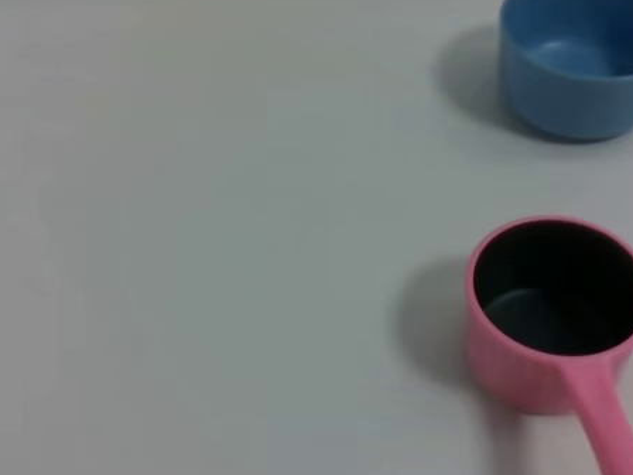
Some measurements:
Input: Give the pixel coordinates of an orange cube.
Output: not in view
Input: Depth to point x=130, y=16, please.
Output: 64.2 cm
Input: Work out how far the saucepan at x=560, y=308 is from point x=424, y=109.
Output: 17.9 cm
